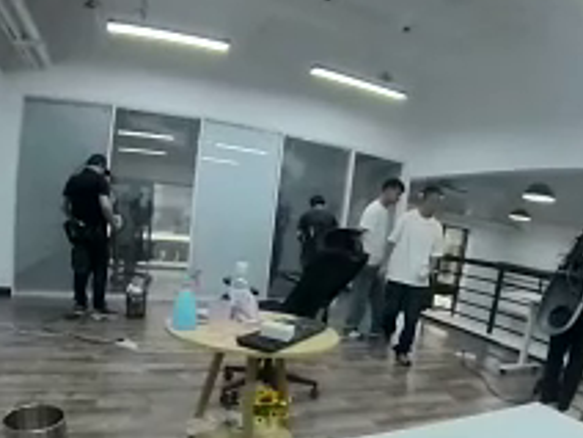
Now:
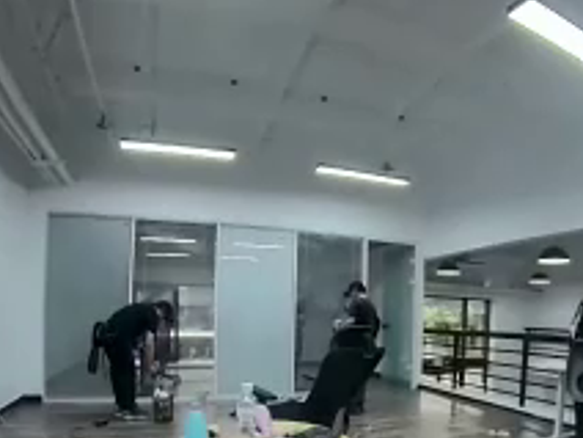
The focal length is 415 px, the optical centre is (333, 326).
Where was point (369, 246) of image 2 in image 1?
[356, 159]
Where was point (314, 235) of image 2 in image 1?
[301, 141]
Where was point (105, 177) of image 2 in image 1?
[87, 61]
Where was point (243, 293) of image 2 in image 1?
[222, 196]
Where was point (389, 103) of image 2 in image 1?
[396, 12]
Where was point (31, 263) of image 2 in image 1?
[4, 149]
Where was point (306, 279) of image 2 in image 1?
[288, 187]
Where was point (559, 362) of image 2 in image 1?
[532, 295]
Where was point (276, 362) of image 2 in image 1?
[251, 267]
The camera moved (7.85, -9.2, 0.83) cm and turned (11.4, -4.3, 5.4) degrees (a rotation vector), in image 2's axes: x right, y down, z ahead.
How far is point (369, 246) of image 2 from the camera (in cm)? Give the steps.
Match in image 1: (356, 159)
Lens distortion: too large to triangulate
Estimated depth ≈ 609.6 cm
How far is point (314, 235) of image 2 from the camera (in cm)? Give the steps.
Match in image 1: (301, 141)
Lens distortion: too large to triangulate
Estimated depth ≈ 576.9 cm
